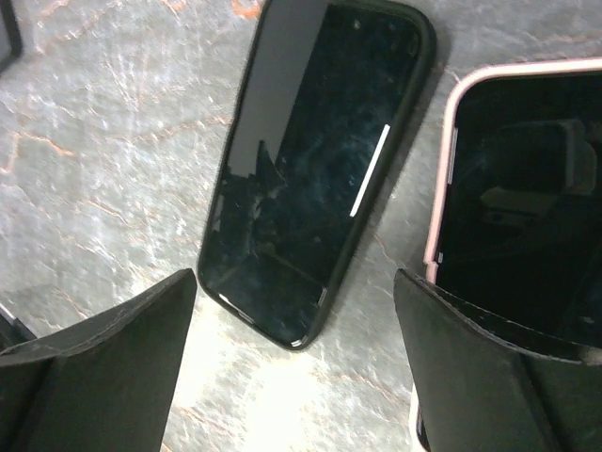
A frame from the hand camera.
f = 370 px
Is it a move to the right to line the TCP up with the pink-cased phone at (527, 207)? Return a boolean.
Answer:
True
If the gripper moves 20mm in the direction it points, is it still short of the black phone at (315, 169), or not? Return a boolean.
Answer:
True
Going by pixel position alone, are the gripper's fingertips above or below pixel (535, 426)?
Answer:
Above
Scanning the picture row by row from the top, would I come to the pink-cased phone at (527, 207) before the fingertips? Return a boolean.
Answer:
True
